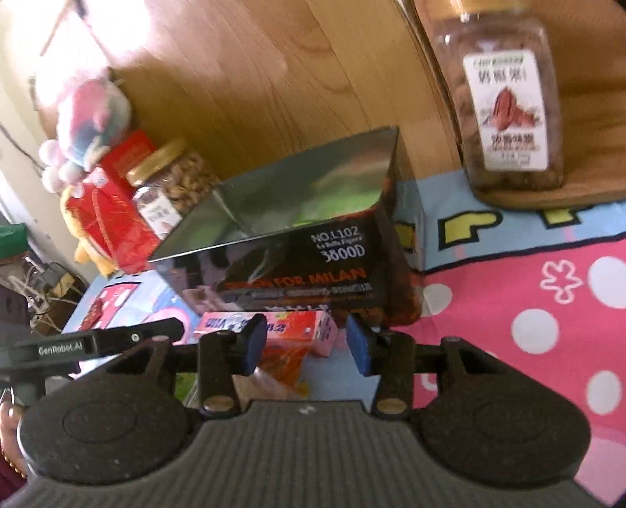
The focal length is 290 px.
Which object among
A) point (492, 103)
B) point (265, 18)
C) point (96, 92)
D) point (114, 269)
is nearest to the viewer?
point (492, 103)

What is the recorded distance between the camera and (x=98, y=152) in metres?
0.32

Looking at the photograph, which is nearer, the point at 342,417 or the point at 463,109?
the point at 342,417

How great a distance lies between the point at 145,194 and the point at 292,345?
0.28 metres

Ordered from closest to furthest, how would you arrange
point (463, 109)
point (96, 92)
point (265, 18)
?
point (463, 109) < point (265, 18) < point (96, 92)

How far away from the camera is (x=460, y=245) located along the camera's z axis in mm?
177

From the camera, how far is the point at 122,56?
12.64 inches

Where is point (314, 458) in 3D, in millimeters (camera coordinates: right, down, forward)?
(2, 37, 42)

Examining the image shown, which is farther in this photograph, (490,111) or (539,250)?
(490,111)

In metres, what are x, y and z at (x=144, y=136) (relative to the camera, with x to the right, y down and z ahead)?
(-0.247, -0.176, 0.377)

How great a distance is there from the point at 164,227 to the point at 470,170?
0.35 metres

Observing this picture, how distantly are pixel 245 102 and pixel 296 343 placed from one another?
32.3 centimetres

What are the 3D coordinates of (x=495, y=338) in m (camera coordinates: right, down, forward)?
(0.094, 0.044, 0.117)

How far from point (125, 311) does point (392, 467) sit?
0.42 m

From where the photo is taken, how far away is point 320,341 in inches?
6.20

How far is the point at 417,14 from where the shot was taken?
20.8 cm

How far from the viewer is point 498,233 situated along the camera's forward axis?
166 millimetres

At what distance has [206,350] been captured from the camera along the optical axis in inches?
3.10

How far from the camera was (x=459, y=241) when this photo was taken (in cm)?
18.0

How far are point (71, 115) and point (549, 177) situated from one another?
586mm

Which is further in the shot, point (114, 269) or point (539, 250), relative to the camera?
point (114, 269)

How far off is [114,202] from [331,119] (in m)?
0.33

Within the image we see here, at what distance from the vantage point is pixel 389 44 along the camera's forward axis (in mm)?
250
